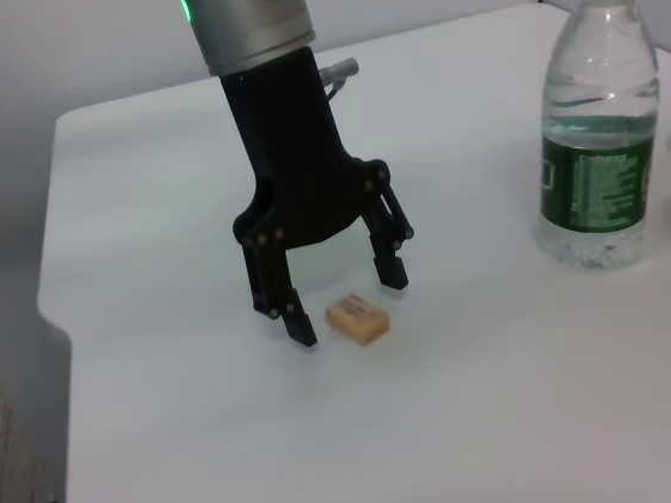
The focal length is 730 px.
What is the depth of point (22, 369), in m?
1.019
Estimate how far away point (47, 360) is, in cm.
101.4
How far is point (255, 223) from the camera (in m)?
0.388
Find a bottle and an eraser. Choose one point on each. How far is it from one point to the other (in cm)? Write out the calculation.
Bottle: at (600, 170), depth ≈ 41.3 cm
Eraser: at (358, 317), depth ≈ 42.1 cm
Offset in the image plane ≈ 15.9 cm
Depth offset = 42.1 - 41.3 = 0.8 cm
Distance = √(offset in the image plane² + depth offset²) = √(15.9² + 0.8²) = 15.9 cm
